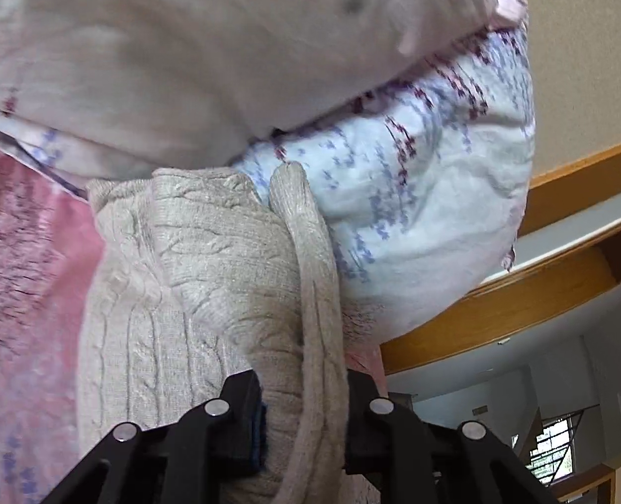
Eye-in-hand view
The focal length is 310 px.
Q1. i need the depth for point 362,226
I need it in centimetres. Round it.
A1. about 26 cm

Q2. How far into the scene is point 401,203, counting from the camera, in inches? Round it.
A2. about 10 in

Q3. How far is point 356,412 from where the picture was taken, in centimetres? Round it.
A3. about 8 cm

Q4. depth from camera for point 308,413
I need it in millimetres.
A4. about 78 mm

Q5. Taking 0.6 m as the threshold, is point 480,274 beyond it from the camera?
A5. nope

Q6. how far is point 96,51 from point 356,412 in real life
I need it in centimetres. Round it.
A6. about 17 cm

